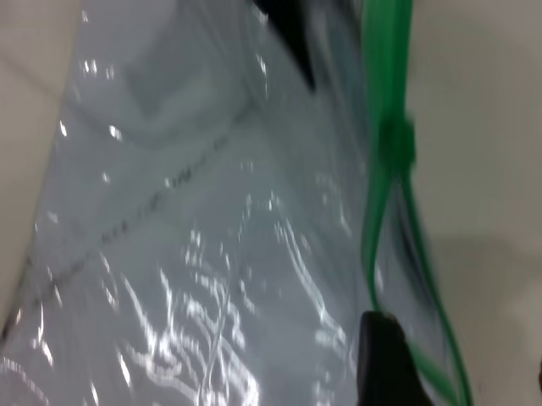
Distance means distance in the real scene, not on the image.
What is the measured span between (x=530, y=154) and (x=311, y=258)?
121 mm

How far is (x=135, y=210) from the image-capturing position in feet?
0.895

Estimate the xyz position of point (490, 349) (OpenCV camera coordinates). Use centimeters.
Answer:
(10.6, 6.8, 24.7)

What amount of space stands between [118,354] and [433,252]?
0.166 meters

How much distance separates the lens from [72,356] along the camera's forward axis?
265mm

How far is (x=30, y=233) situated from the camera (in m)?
0.277

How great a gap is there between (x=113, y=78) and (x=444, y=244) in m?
0.196

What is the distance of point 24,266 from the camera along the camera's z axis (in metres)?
0.275

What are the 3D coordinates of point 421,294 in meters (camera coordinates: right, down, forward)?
(0.075, 0.043, 0.253)

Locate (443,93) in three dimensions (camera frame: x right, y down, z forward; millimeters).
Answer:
(91, -59, 266)

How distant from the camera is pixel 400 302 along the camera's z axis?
0.252 m

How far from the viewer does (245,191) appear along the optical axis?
0.269m

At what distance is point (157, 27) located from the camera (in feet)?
0.940

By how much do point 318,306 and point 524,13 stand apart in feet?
0.609

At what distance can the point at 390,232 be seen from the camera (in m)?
0.258

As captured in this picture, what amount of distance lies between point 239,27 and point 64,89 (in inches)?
4.02

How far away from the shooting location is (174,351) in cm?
26.0

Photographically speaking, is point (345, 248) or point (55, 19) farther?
point (55, 19)
